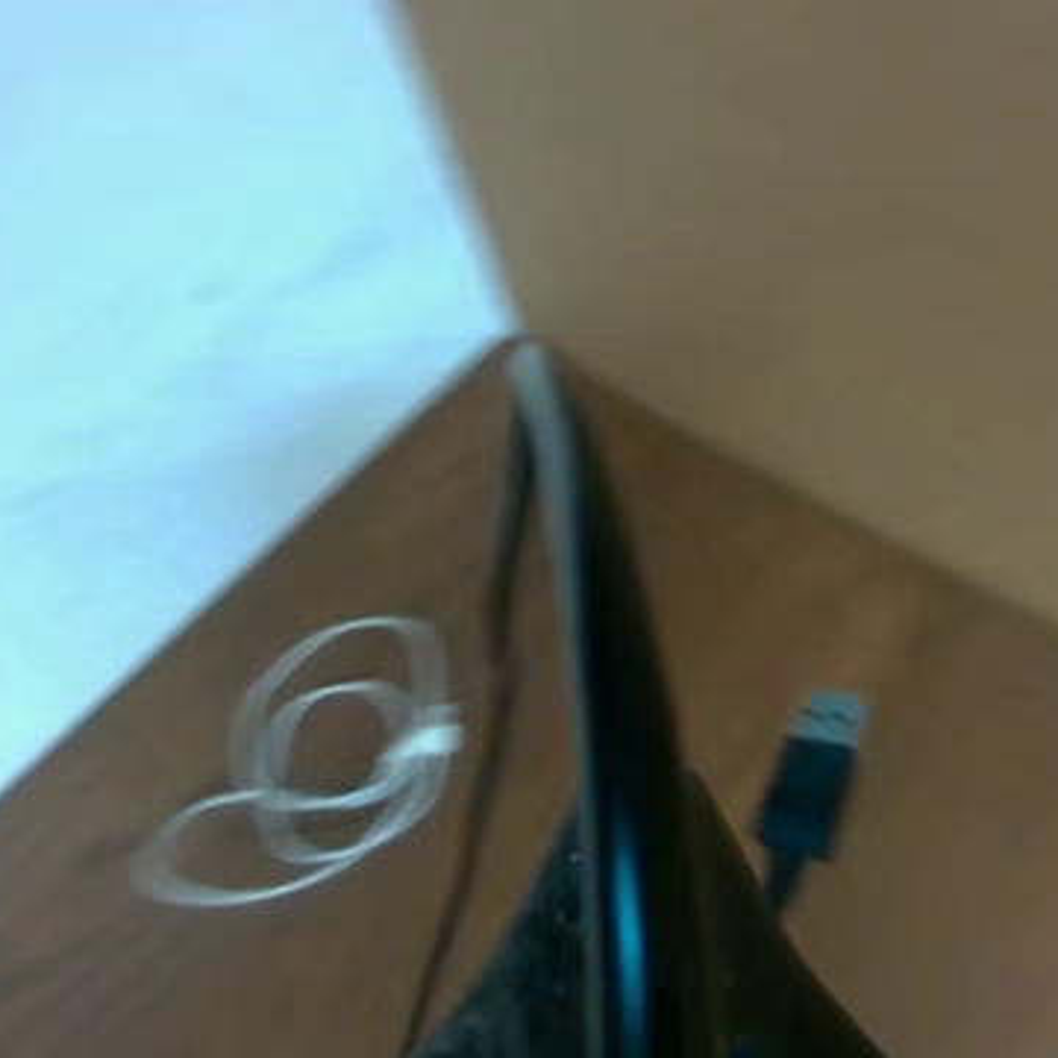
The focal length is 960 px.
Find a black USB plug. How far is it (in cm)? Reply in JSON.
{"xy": [803, 806], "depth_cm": 44.8}
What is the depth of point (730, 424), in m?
0.56
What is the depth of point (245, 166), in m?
0.47
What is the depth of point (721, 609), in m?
0.51
